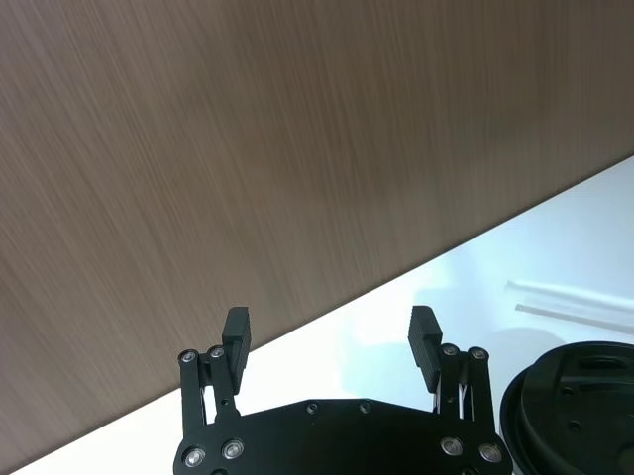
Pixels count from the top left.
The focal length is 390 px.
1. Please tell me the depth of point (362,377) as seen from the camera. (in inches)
14 in
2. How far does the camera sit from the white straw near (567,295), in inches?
14 in
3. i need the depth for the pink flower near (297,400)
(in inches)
not in the image
